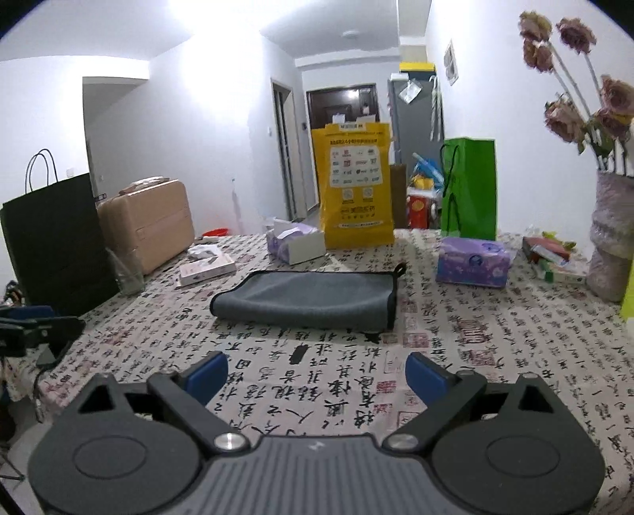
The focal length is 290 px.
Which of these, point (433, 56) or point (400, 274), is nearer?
point (400, 274)

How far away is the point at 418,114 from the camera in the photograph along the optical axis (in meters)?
2.618

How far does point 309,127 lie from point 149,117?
267.4 centimetres

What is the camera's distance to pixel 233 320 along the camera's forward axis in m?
0.468

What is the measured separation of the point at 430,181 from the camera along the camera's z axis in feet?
7.906

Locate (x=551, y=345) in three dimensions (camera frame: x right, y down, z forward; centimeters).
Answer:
(31.7, 8.2, 30.3)

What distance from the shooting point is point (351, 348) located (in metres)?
0.373

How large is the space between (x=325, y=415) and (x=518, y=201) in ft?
4.179

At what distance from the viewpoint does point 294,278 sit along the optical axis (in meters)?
0.556

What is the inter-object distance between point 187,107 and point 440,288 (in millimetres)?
3405

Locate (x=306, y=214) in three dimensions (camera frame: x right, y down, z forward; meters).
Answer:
(-0.197, -1.139, 4.648)

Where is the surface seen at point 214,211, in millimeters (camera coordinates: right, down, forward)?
(-1185, -841, 3110)

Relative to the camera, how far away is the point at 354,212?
2.199 ft

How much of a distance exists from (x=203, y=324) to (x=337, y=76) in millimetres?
4966

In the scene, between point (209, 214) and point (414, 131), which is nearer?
point (414, 131)

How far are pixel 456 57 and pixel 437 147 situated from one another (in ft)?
4.072

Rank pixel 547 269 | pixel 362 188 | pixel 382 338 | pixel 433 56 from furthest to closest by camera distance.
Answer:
1. pixel 433 56
2. pixel 362 188
3. pixel 547 269
4. pixel 382 338

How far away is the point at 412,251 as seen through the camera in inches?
26.32

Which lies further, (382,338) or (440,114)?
(440,114)

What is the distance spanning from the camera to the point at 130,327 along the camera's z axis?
47.3cm

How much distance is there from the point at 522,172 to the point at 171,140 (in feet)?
11.219

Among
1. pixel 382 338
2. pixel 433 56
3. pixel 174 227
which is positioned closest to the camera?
pixel 382 338

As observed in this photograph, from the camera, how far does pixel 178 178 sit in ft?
9.892
